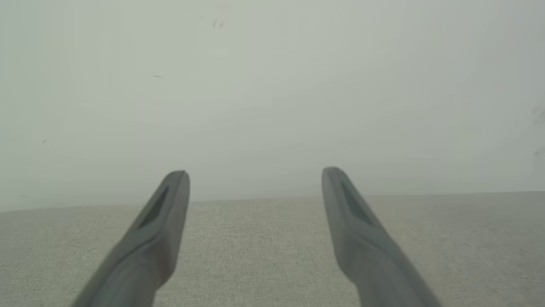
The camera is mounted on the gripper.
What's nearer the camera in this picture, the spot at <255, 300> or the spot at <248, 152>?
spot at <255, 300>
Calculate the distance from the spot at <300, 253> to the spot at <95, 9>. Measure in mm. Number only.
501
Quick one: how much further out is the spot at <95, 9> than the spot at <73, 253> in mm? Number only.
175
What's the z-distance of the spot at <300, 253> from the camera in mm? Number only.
378
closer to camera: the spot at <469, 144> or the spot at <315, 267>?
spot at <315, 267>
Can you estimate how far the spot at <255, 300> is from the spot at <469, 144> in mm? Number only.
639
